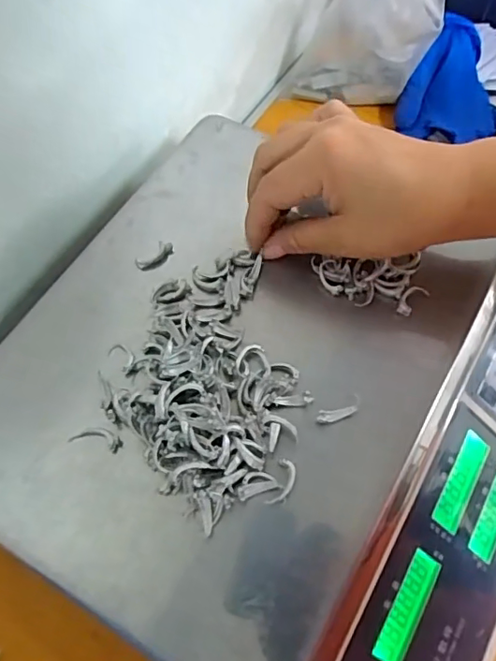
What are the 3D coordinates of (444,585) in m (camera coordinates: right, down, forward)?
(0.105, 0.136, 0.281)

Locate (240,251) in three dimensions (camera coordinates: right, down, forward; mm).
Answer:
(-4, -47, 311)

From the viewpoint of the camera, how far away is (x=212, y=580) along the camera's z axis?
239mm

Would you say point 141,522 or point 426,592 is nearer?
point 141,522

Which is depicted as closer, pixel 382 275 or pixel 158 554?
pixel 158 554

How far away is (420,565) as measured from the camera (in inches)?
10.99

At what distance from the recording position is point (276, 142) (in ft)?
0.92

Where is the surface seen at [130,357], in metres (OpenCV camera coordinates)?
(-0.064, 0.014, 0.286)

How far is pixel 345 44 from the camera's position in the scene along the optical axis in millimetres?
509

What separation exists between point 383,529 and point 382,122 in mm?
419

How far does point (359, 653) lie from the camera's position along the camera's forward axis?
254 millimetres

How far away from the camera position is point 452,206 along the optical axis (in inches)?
9.71

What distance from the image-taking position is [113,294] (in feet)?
1.01

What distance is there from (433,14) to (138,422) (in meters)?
0.40

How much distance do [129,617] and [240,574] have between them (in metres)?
0.05

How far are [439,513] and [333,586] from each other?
87mm

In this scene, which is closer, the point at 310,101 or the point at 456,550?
the point at 456,550

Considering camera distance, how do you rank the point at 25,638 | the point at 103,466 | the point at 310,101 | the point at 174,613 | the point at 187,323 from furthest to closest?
the point at 310,101, the point at 25,638, the point at 187,323, the point at 103,466, the point at 174,613

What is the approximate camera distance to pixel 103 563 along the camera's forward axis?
24.0 cm

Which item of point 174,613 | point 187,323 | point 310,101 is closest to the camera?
point 174,613

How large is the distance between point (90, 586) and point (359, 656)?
133 millimetres

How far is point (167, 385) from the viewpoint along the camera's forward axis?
0.855 feet
